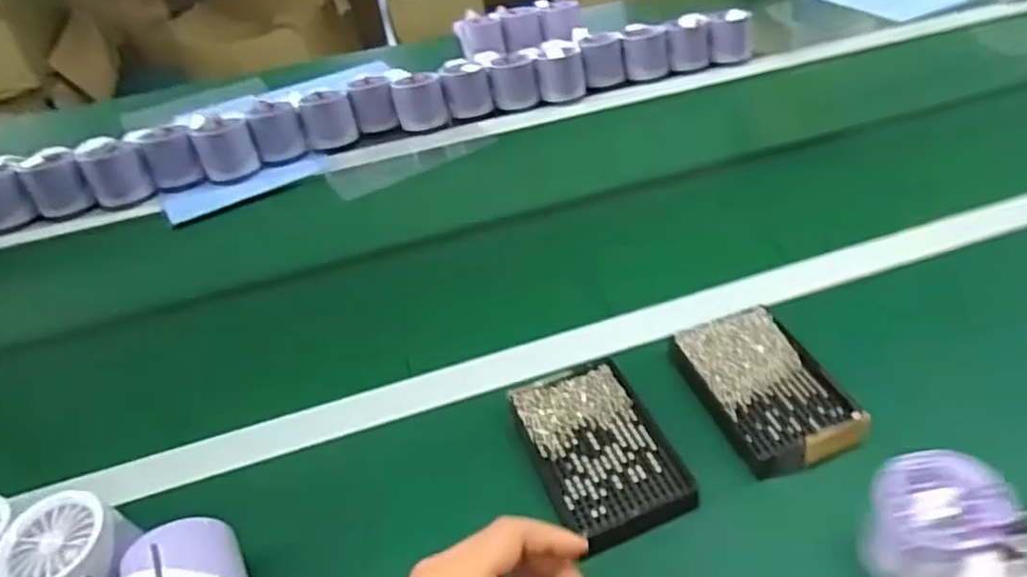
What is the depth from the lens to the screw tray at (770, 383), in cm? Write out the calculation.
Opposite edges: (712, 321), (824, 461)
Physical size across the view ~ 13.5 cm
Size in pixels = sqrt((824 - 712)**2 + (461 - 321)**2) = 179 px
Focal length ~ 710 px
Distance from the camera = focal length * physical size / size in pixels = 710 * 13.5 / 179 = 53.5 cm
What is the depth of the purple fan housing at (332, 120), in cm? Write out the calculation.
Opposite edges: (319, 90), (336, 150)
Physical size across the view ~ 8.2 cm
Size in pixels = sqrt((336 - 319)**2 + (150 - 90)**2) = 62 px
Distance from the camera = focal length * physical size / size in pixels = 710 * 8.2 / 62 = 93.9 cm
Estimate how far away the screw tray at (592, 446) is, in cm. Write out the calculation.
Opposite edges: (564, 371), (641, 533)
Physical size across the view ~ 12.8 cm
Size in pixels = sqrt((641 - 564)**2 + (533 - 371)**2) = 179 px
Distance from the camera = focal length * physical size / size in pixels = 710 * 12.8 / 179 = 50.8 cm
